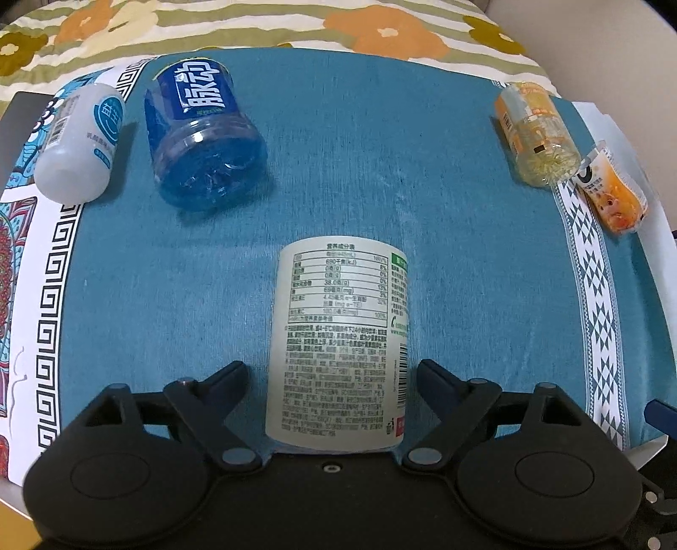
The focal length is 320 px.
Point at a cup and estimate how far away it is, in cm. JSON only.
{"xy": [339, 347], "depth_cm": 11.4}
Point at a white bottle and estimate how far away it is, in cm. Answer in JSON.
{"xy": [81, 144], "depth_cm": 13.3}
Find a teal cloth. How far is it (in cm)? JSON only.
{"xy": [339, 148], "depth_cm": 20.8}
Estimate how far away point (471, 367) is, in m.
0.18
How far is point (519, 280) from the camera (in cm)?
20.2
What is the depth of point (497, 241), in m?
0.21
